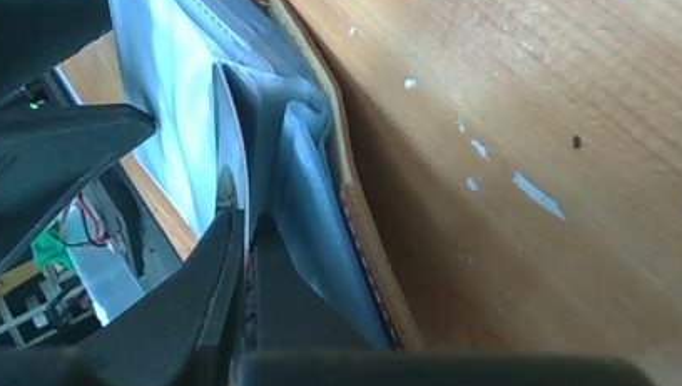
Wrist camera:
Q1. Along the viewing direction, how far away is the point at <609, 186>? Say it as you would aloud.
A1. nine centimetres

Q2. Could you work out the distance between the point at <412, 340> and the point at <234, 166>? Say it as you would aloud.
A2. five centimetres

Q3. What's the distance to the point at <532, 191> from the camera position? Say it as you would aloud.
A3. ten centimetres

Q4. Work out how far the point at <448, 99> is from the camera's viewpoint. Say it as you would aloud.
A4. eleven centimetres

